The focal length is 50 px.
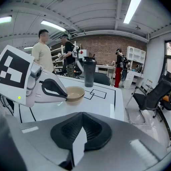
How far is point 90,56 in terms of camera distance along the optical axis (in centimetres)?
277.9

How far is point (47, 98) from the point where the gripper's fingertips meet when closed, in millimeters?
90

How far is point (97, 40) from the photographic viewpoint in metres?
2.23

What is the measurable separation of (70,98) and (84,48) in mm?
3401

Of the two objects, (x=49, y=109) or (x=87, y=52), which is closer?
(x=49, y=109)

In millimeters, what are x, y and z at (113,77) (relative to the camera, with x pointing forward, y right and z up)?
(2747, 1628, 461)

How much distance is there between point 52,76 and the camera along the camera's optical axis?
5.32 inches

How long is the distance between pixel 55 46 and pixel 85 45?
264.4 centimetres

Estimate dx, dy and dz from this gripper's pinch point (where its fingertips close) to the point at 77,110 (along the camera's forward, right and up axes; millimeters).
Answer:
(98, -21, -55)

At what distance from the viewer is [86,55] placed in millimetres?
2407

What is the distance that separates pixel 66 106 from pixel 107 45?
3.24 m

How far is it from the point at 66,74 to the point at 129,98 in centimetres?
360.1

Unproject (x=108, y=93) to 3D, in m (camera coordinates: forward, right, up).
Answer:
(0.311, 0.146, -0.052)

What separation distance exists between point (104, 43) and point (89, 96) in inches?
124.09

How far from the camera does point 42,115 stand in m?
0.16

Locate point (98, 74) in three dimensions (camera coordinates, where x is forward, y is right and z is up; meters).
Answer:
(0.784, 0.216, 0.183)

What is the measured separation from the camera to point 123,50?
1987mm

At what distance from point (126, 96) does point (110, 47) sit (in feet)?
8.10

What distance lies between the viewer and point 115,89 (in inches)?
13.86

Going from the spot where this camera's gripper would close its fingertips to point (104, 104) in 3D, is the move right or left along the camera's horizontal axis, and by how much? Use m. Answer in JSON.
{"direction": "right", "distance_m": 0.106}

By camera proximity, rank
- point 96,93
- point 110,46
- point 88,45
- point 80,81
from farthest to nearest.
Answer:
1. point 88,45
2. point 110,46
3. point 80,81
4. point 96,93

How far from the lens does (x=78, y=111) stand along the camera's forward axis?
0.20m

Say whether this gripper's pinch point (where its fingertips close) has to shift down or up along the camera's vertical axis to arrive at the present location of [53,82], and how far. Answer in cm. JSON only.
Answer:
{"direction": "up", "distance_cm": 6.4}

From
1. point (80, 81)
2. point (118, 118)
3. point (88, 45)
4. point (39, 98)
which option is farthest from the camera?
point (88, 45)

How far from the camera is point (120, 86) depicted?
2.08 metres

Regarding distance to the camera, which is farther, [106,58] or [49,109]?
[106,58]

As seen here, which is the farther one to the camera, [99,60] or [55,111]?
[99,60]
